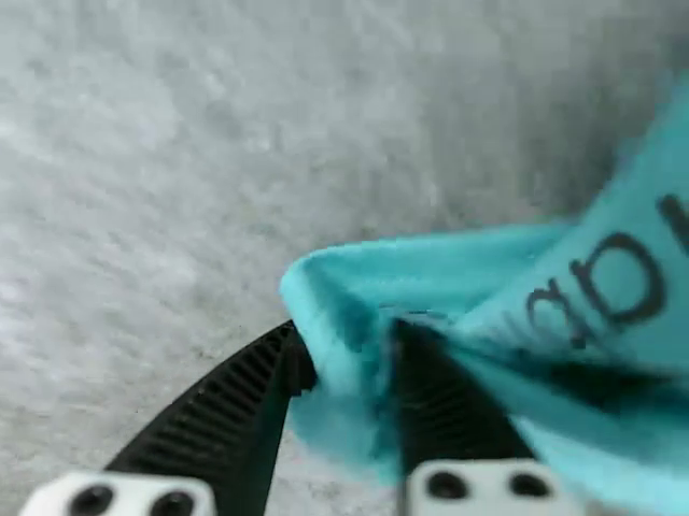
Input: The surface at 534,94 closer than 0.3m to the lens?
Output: Yep
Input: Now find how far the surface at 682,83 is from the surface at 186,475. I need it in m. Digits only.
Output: 0.121
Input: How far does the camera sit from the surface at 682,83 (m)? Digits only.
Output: 0.100
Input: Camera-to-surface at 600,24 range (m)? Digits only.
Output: 0.097
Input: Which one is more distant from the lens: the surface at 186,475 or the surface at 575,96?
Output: surface at 575,96
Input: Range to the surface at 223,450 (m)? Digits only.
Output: 0.085
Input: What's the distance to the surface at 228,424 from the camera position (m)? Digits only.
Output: 0.092
